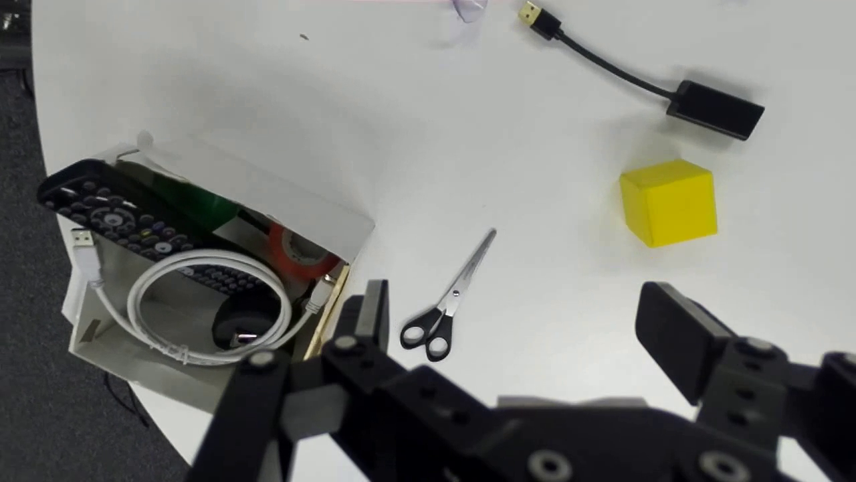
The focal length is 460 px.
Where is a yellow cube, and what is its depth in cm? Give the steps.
Location: (667, 189)
Edges: (661, 163), (678, 241)
Span in pixels = √((678 − 661)² + (241 − 163)²) = 80 px
Physical span ≈ 6.4 cm
Depth = focal length × physical span / span in pixels = 460 × 6.4 / 80 = 36.8 cm
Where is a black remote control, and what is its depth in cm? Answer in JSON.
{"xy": [90, 191], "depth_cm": 28.2}
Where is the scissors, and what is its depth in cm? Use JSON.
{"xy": [417, 335], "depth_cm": 45.1}
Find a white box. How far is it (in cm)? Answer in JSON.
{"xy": [179, 306], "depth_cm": 45.9}
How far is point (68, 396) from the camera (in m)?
1.50
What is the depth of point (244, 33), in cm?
36.8
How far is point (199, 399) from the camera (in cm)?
38.8
